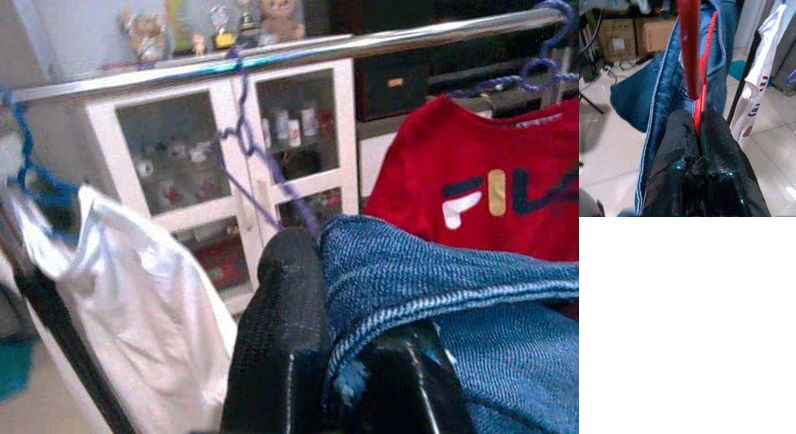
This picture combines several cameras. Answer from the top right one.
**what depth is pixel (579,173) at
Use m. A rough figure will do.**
0.91

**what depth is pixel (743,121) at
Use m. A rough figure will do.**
0.69

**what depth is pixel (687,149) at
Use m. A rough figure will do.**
0.06

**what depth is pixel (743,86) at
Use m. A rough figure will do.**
0.66

